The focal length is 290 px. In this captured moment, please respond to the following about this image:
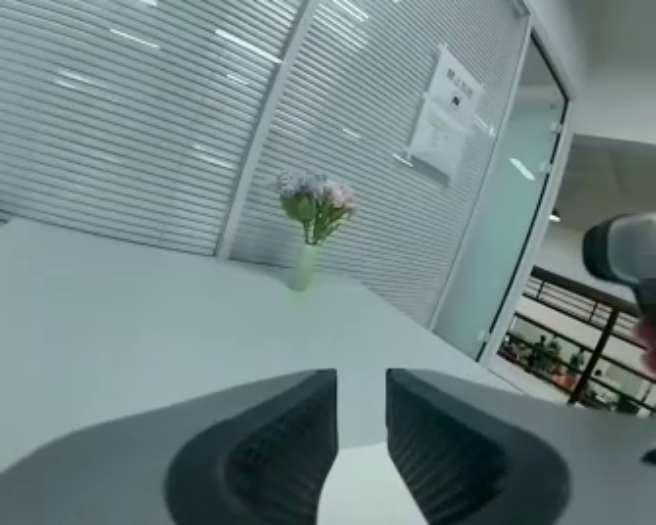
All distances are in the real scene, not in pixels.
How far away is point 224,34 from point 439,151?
87.7cm

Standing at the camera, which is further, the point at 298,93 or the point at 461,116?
the point at 461,116

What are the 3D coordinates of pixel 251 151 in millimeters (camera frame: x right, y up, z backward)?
(-210, 293, -745)

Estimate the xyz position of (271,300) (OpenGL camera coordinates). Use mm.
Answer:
(-129, -88, -670)

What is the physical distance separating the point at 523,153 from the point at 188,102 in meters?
1.787

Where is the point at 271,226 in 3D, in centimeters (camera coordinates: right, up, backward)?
(-17.1, 10.6, -87.0)

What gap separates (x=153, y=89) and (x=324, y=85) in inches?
18.43

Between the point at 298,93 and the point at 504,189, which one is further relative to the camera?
the point at 504,189

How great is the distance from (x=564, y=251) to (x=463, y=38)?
5.480 meters

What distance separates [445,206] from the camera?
1.210 metres

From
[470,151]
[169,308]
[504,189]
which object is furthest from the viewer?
[504,189]

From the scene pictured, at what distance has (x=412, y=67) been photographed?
2.881 feet

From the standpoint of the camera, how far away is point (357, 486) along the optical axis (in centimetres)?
26.9

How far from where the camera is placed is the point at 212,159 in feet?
2.362

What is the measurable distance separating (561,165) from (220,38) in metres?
2.276

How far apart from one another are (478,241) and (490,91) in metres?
0.814

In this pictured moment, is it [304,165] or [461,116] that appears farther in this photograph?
[461,116]

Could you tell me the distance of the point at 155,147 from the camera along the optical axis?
64.0 centimetres

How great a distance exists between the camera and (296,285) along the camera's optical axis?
0.772 meters

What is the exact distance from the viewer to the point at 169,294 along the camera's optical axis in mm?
533

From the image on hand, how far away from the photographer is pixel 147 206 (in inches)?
26.98

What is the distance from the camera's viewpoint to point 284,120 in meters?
0.766

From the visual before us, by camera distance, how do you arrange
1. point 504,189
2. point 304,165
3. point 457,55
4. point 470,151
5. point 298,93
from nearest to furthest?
point 298,93 → point 304,165 → point 457,55 → point 470,151 → point 504,189
